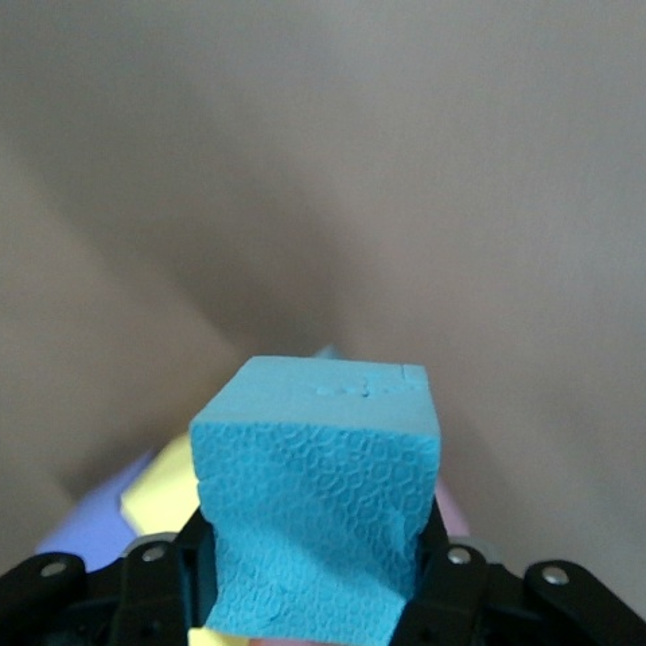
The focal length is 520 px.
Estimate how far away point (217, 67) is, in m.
0.253
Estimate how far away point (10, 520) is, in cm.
36.6
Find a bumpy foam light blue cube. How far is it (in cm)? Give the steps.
Location: (316, 451)
Endpoints: (200, 491), (429, 508)
Span in pixels = sqrt((429 - 200)^2 + (508 - 491)^2) = 230 px
Physical span: about 5.5 cm
Depth = focal length * physical span / span in pixels = 520 * 5.5 / 230 = 12.4 cm
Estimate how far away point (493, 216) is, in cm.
25.5
